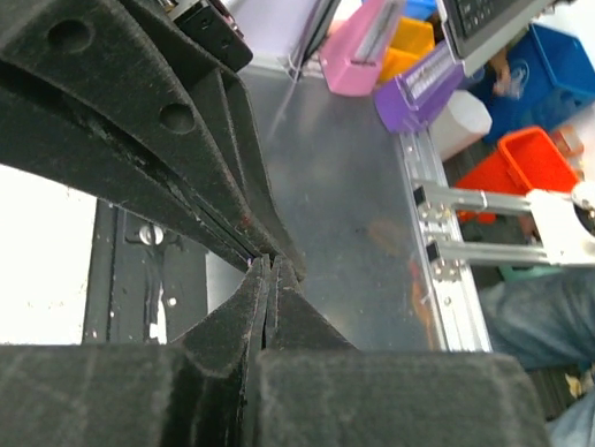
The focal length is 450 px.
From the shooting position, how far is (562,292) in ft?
3.321

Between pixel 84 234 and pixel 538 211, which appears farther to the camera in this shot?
pixel 538 211

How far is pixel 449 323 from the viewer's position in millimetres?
745

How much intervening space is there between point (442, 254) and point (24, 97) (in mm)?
748

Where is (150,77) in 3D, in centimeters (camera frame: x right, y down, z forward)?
(-3.2, -3.2, 9.8)

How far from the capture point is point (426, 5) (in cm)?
93.8

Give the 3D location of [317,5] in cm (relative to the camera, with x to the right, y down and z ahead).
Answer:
(3.2, -36.1, 73.5)

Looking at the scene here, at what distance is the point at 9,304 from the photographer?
1.703 ft

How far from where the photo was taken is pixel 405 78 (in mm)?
841

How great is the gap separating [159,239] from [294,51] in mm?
445

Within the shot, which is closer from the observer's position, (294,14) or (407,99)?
(294,14)

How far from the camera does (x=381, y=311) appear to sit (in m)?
0.706

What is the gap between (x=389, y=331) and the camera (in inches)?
27.40

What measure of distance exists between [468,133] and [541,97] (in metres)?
0.450

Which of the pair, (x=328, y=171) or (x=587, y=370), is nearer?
(x=328, y=171)

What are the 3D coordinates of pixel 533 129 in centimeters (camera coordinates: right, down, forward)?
(97.1, -38.6, 184.3)

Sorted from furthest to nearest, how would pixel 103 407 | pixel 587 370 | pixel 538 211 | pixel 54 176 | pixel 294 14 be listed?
pixel 587 370
pixel 538 211
pixel 294 14
pixel 54 176
pixel 103 407

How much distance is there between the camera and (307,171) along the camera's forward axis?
76.6 cm

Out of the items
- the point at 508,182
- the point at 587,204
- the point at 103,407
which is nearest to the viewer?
the point at 103,407

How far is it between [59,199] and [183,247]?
0.174 meters

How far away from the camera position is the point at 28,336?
51.3cm

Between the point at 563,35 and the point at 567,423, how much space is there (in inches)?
78.48

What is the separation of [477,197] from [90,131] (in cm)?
84.7
